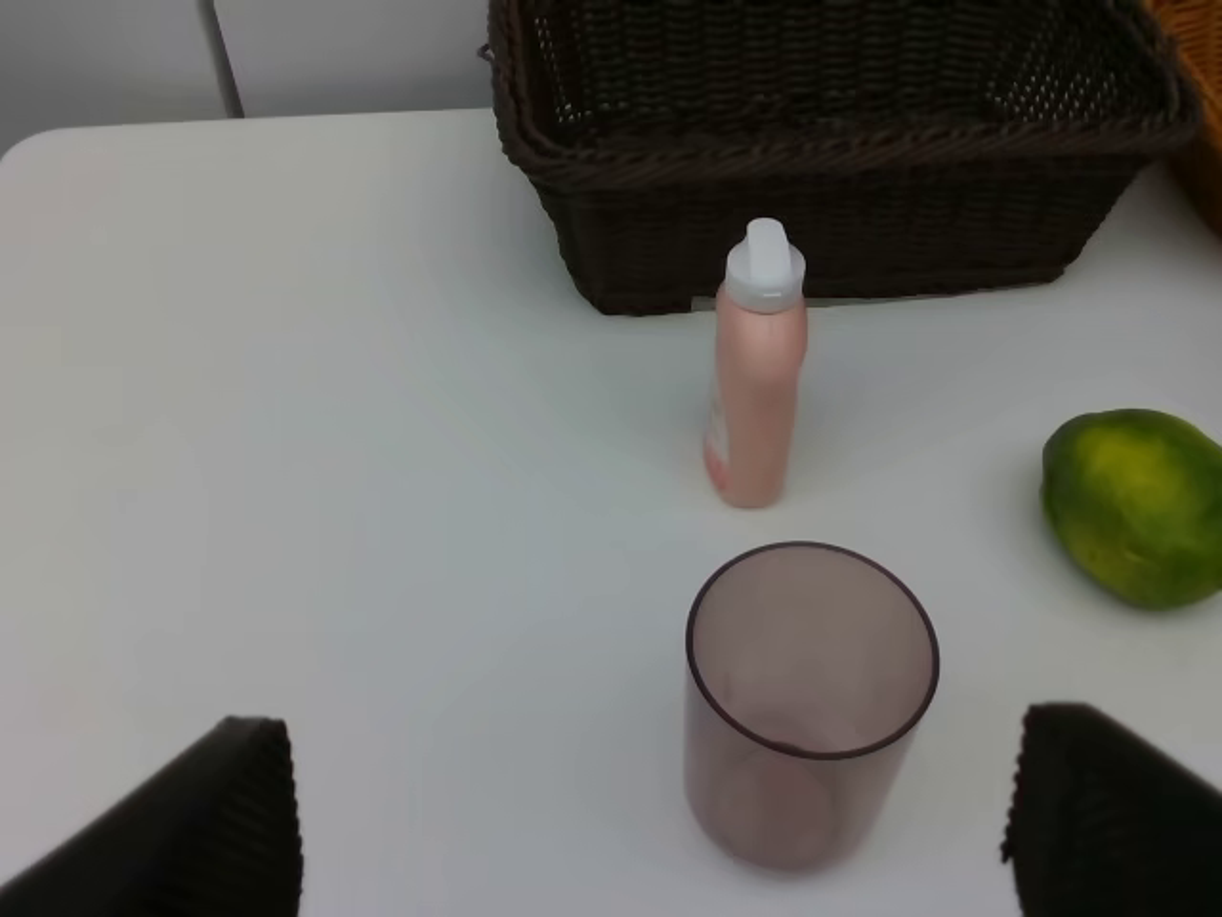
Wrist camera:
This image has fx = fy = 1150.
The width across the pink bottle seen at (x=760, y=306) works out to 3.1 cm.
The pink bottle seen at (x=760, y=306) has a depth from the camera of 40.7 cm.
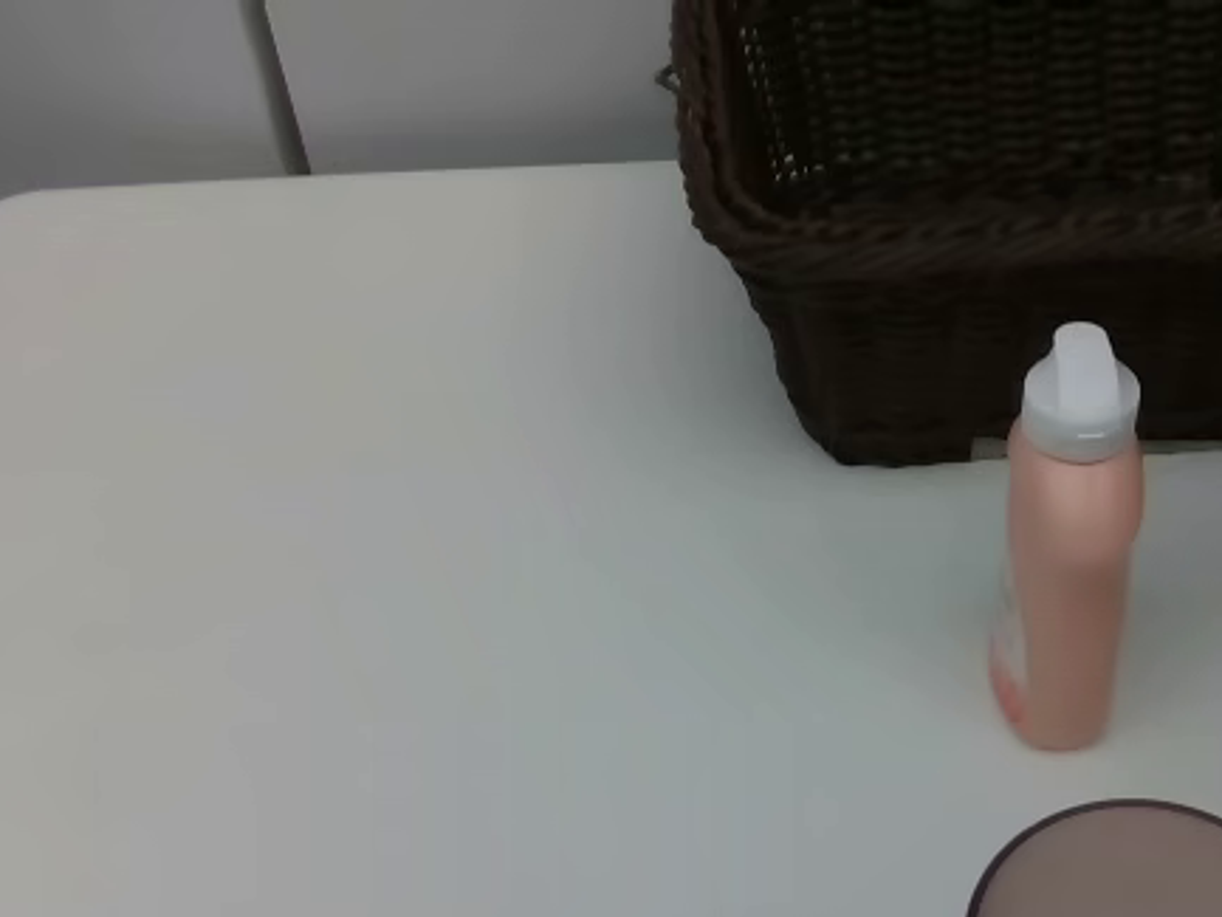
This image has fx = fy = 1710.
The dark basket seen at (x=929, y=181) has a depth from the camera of 62.4 cm.
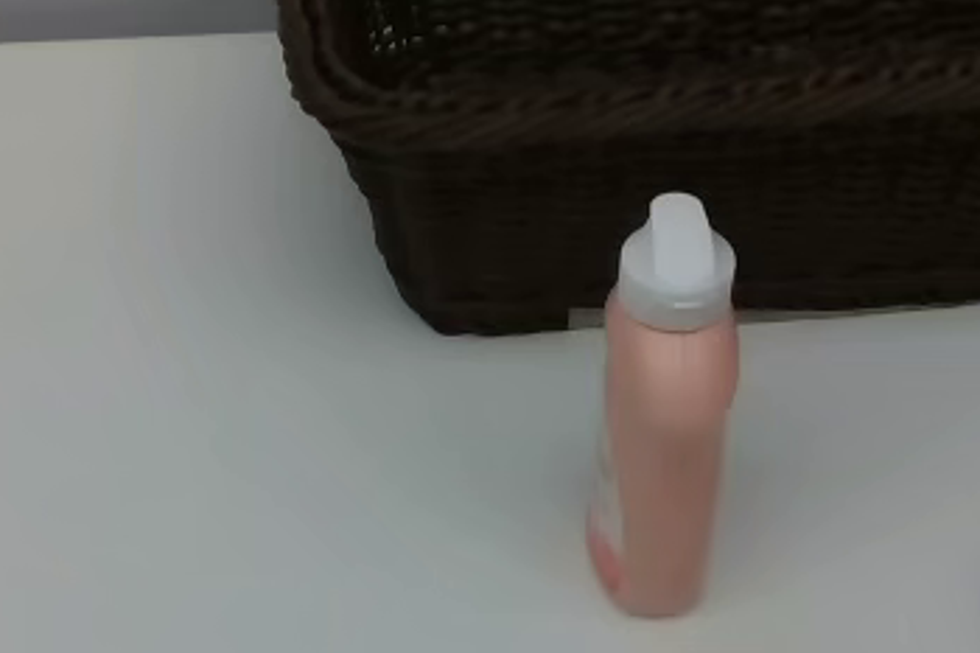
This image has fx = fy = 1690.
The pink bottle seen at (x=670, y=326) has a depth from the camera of 40.8 cm.
